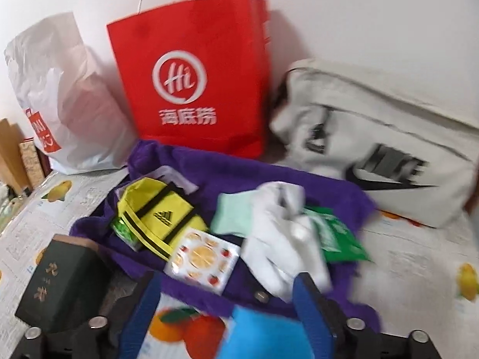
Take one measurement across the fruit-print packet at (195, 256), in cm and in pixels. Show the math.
Real size ≈ 6.7 cm
Edges: (175, 248), (231, 272)
Size in pixels = √((231 - 175)² + (272 - 248)²) = 61 px
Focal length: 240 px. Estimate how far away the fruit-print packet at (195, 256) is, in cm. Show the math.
Depth = focal length · real size / size in pixels = 240 · 6.7 / 61 = 26.4 cm
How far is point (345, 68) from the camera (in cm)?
23.9
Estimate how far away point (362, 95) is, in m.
0.239
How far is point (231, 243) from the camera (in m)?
0.284
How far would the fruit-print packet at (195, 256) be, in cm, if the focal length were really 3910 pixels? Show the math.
Depth = focal length · real size / size in pixels = 3910 · 6.7 / 61 = 429.5 cm
